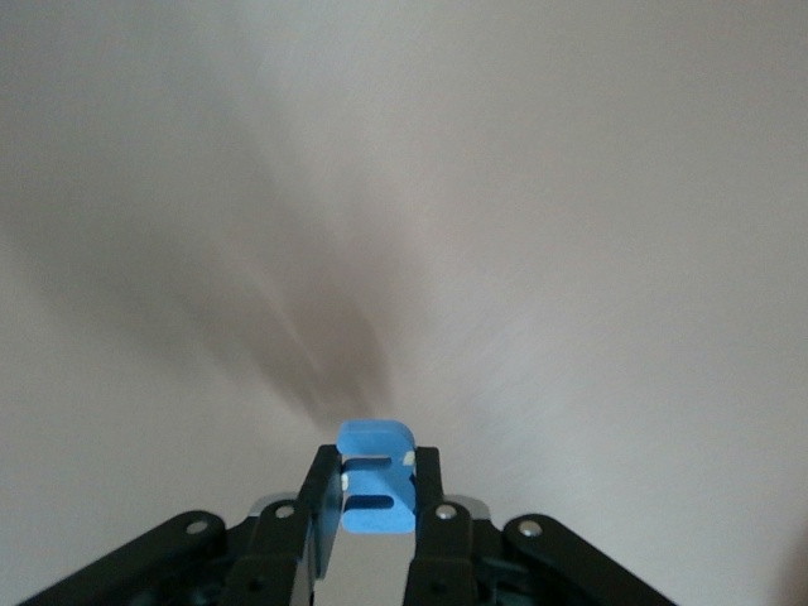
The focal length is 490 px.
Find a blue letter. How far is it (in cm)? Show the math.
Location: (376, 480)
Opposite edges: (375, 420), (377, 533)
Span in pixels = √((377 − 375)² + (533 − 420)²) = 113 px
Actual span ≈ 3.6 cm
Distance = focal length × actual span / span in pixels = 490 × 3.6 / 113 = 15.6 cm
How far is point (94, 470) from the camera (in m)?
0.19
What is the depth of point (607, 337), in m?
0.20
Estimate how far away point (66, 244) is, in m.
0.17
